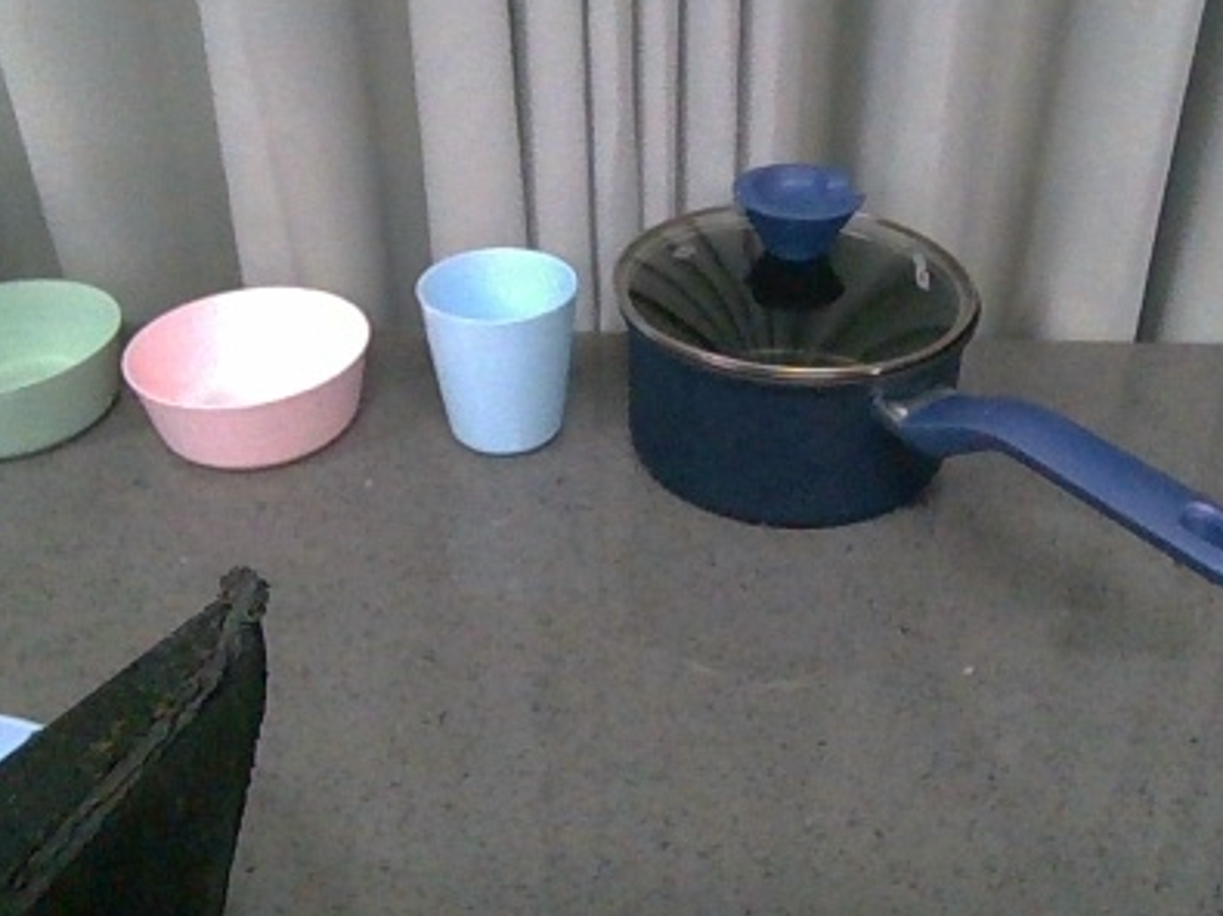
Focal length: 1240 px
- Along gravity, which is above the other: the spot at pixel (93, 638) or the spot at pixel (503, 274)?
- The spot at pixel (503, 274).
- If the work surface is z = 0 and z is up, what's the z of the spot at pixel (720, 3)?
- 7.8 inches.
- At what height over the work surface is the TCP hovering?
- 10.5 inches.
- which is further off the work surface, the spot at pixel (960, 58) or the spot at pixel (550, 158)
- The spot at pixel (960, 58).
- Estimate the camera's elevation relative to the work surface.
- 13.1 inches.
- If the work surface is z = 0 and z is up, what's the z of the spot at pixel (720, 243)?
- 3.6 inches.
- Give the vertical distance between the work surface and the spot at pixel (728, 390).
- 2.9 inches.
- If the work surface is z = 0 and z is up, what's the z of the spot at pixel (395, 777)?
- 0.0 inches.
